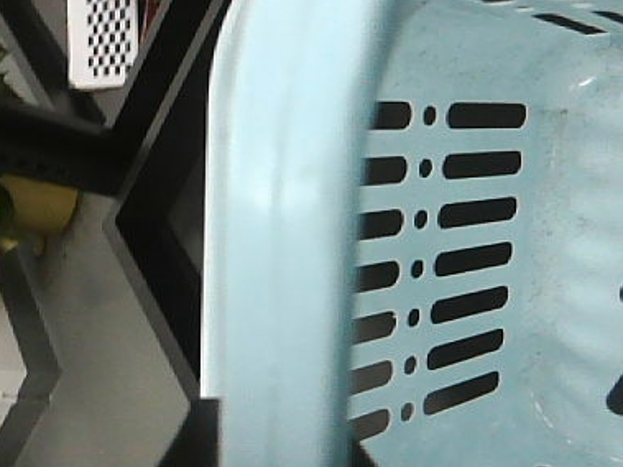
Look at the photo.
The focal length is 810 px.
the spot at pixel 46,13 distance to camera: 1395 mm
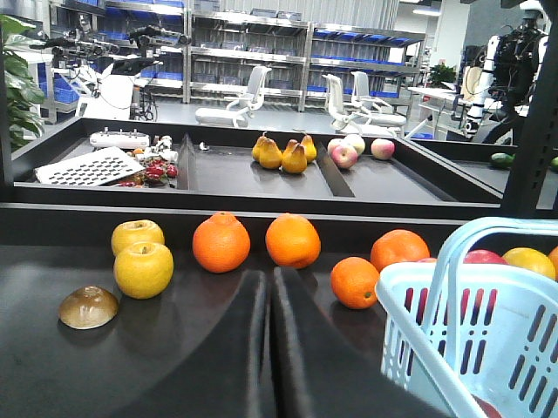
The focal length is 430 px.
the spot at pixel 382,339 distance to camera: 575 mm
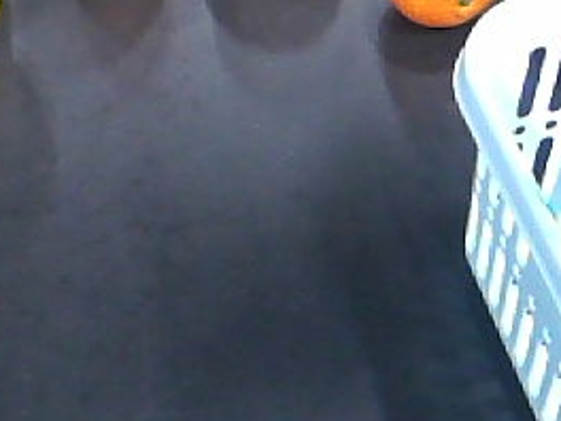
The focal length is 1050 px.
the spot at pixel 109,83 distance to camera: 625 mm
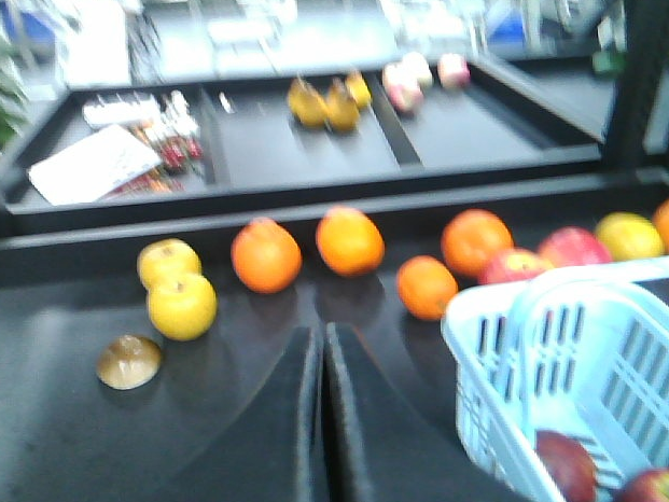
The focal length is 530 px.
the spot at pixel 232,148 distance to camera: 1168 mm
